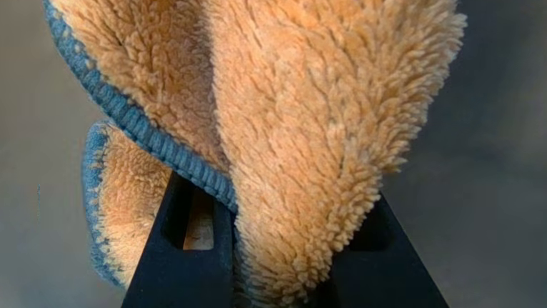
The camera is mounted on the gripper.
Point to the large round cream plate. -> Not in the image
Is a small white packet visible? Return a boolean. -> False
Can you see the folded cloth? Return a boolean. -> True
